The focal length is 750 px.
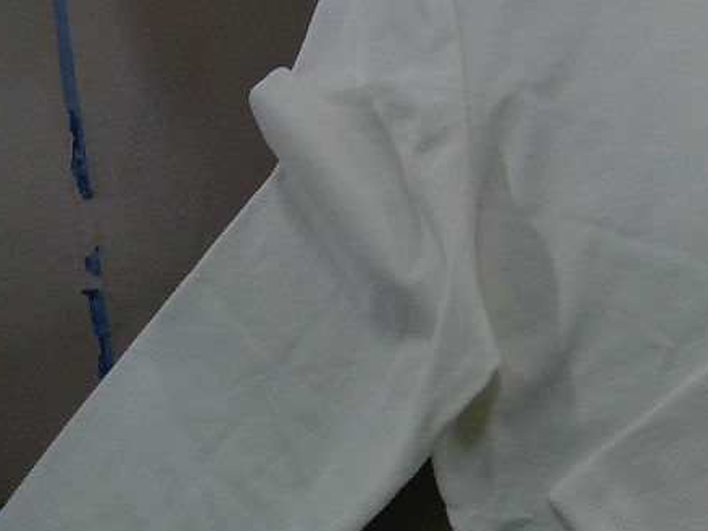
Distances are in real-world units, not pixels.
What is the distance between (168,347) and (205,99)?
0.12 meters

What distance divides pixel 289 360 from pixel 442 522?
92mm

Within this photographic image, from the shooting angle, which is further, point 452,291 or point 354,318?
point 354,318

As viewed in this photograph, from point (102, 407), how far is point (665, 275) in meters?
0.27

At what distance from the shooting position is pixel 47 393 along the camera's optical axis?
0.39 m

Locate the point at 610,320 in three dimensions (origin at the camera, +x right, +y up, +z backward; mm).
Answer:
(90, -19, -261)

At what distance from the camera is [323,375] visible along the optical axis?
12.27 inches

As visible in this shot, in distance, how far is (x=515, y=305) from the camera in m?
0.28

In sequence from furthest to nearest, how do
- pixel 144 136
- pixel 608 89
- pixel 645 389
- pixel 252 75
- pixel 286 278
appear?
pixel 144 136
pixel 252 75
pixel 286 278
pixel 608 89
pixel 645 389

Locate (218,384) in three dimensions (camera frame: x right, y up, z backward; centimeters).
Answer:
(-6.1, -5.4, -33.7)

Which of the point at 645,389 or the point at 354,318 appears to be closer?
the point at 645,389

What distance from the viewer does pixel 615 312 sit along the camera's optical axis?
0.26 m

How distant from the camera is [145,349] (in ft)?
1.18

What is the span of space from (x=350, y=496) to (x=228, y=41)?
0.22 metres

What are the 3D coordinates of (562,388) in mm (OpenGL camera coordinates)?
(74, -44, -266)

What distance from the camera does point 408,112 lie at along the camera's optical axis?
0.31 meters

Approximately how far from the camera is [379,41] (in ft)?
1.07

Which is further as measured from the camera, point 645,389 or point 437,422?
point 437,422

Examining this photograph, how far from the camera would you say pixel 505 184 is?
0.29 meters

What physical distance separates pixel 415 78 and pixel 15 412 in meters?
0.27

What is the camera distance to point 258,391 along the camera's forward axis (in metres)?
0.33

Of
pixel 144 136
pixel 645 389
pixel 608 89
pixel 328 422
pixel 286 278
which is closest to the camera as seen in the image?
pixel 645 389

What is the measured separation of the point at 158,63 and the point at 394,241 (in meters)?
0.17
